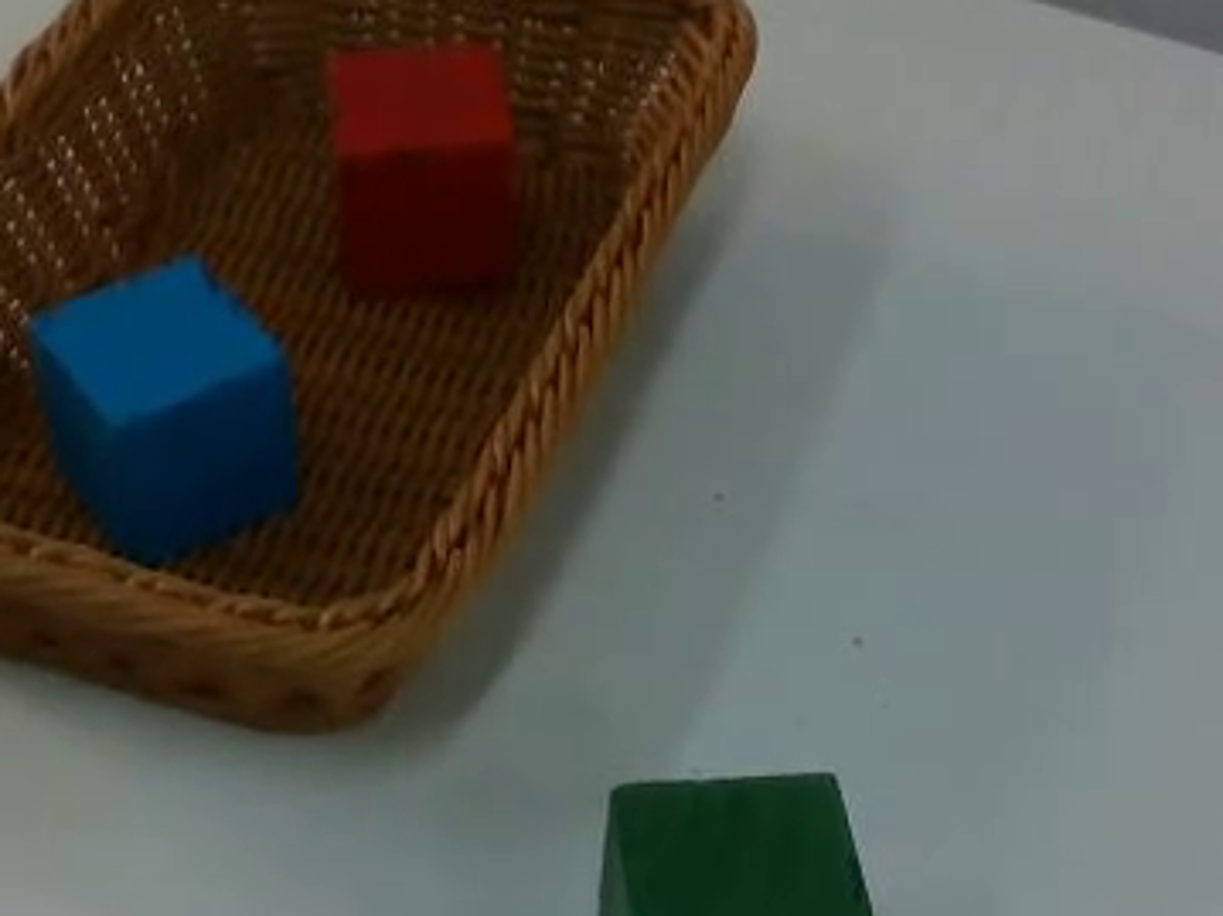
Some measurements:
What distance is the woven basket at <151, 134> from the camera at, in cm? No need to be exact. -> Around 64 centimeters
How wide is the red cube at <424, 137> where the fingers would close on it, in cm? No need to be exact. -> Around 5 centimeters
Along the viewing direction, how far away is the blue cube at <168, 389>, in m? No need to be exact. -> Around 0.51 meters
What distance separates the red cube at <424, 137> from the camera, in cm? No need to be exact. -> Around 57 centimeters
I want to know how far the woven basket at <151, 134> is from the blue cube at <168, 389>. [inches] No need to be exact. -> Around 6 inches
